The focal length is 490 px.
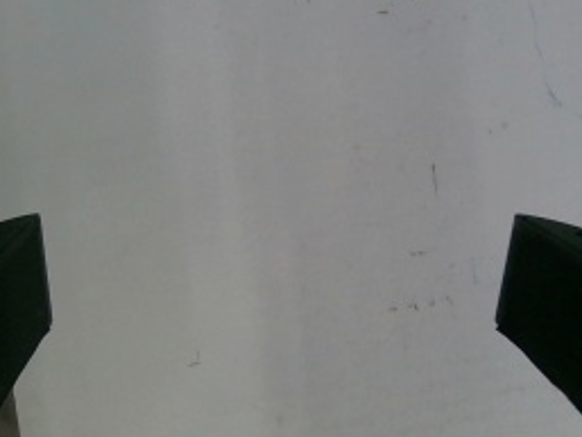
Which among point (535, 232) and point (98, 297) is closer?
point (535, 232)

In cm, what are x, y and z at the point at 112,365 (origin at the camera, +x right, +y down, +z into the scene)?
(-9.6, 7.9, 25.5)

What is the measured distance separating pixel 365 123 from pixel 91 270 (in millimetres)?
164

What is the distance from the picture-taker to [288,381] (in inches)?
10.37

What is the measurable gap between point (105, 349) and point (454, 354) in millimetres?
183

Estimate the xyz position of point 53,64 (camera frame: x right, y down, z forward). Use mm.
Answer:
(-127, -82, 246)

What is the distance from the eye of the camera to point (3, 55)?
0.243 m

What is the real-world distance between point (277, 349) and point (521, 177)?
0.508 feet

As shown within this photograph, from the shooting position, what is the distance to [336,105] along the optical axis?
260mm

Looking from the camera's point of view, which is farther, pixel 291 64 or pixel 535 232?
pixel 291 64

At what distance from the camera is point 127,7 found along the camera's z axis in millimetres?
248

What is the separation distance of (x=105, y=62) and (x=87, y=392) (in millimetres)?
177

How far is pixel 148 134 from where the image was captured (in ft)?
0.827

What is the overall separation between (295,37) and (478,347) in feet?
0.615

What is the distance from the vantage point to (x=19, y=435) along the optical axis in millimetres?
258

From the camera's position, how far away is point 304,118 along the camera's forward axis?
25.9 centimetres

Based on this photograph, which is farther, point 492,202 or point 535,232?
point 492,202

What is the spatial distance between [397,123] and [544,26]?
3.55 inches

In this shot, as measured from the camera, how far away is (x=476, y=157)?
0.267 meters

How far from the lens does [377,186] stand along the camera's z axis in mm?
263

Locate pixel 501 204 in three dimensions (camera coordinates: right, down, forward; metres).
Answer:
(0.107, -0.007, 0.269)
